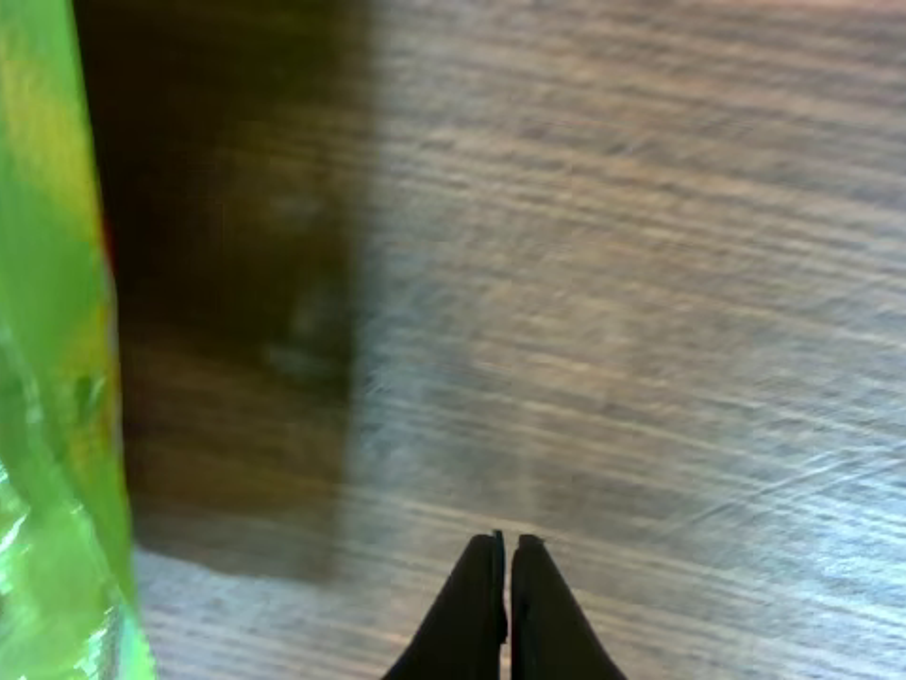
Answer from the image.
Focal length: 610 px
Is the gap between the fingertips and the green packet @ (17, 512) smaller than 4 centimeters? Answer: No.
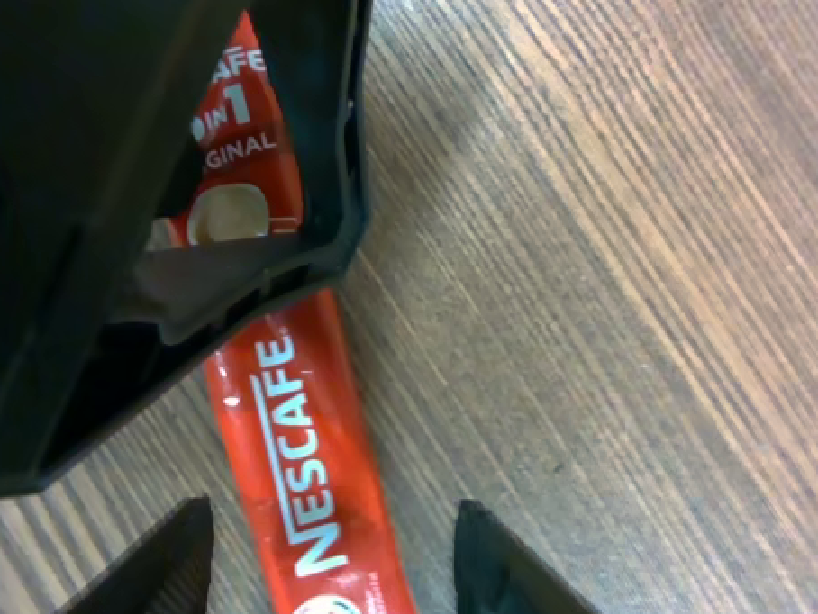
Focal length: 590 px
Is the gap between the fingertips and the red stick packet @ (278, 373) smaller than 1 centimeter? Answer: No.
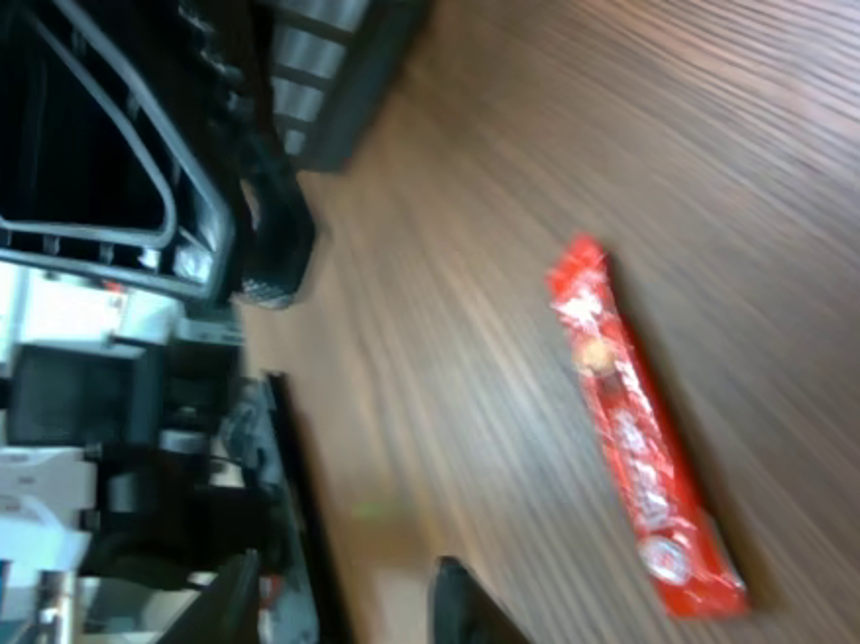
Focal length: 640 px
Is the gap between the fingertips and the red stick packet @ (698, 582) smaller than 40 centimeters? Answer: Yes.
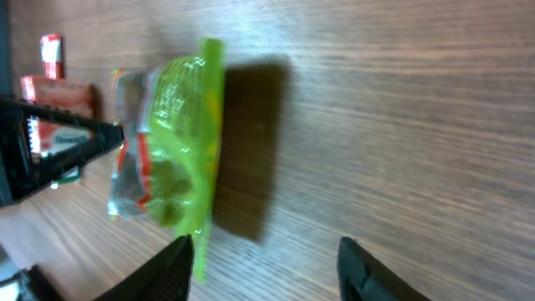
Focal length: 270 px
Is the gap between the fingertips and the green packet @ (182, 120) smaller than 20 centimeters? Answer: Yes.
